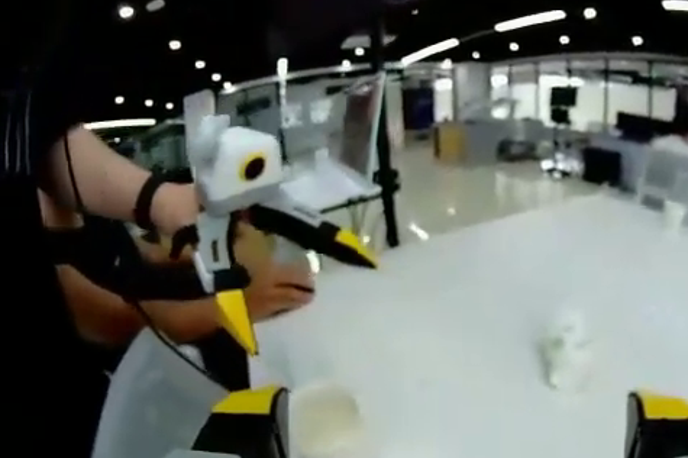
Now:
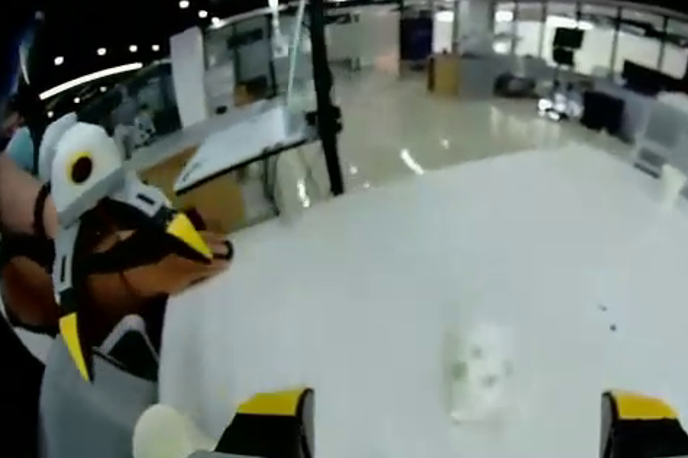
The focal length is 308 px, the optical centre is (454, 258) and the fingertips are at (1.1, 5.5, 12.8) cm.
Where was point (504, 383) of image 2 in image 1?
[591, 350]
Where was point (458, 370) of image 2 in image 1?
[556, 342]
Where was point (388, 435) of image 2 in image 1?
[504, 405]
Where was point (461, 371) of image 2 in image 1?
[559, 343]
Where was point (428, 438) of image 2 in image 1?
[530, 403]
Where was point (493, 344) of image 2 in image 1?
[578, 323]
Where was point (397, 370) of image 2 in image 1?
[499, 360]
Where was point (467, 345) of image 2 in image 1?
[557, 327]
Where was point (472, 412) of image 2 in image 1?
[572, 370]
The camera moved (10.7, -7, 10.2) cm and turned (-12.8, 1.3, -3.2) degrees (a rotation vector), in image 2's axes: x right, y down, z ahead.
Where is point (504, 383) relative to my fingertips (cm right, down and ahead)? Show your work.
Match in image 1: (591, 350)
Lens distortion: large, but it has little effect on this depth
With the camera's turn undone = (591, 350) rotated by (12.8, -1.3, 3.2) degrees = (574, 285)
Shift in y = 285 - 383 = -98 px
Pixels from centre = 285 - 258 = 27 px
Depth = (focal length * move down - pixels from centre * move ahead) / shift = (308 * (-7) - 27 * 10.2) / (-98) = (-2156 - 275.4) / (-98) = -2431.4 / (-98) = 24.8 cm
Right of the camera ~ 4.4 cm
Down from the camera ~ 10.8 cm
Offset = (right, down, depth) - fingertips = (4.4, 10.8, 24.8) - (1.1, 5.5, 12.8) = (3.3, 5.3, 12.0) cm
Is that point where the fingertips would close? no
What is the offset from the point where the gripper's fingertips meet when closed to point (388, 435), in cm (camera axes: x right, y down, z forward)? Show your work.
Match in image 1: (504, 405)
Lens distortion: too large to triangulate
Depth by eye ~ 25.4 cm
Right of the camera ~ -6.2 cm
Down from the camera ~ 16.9 cm
Offset = (right, down, depth) - fingertips = (-6.2, 16.9, 25.4) - (1.1, 5.5, 12.8) = (-7.3, 11.4, 12.6) cm
Is that point where the fingertips would close? no
